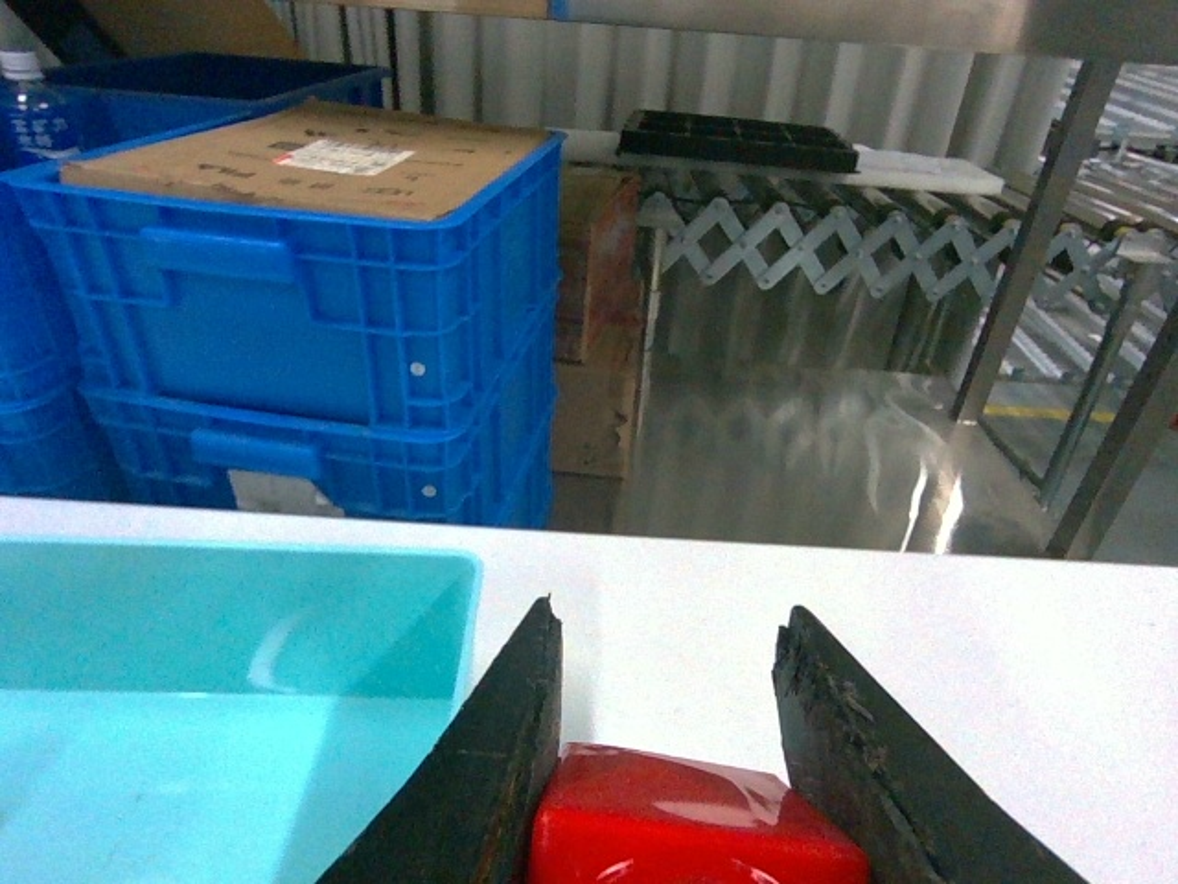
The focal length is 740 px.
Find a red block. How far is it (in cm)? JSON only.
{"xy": [691, 822], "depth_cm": 7.2}
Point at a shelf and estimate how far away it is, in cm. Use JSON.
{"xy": [1059, 203], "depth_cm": 107.2}
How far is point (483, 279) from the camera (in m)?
0.57
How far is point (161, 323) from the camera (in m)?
0.54
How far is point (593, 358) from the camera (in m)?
0.99
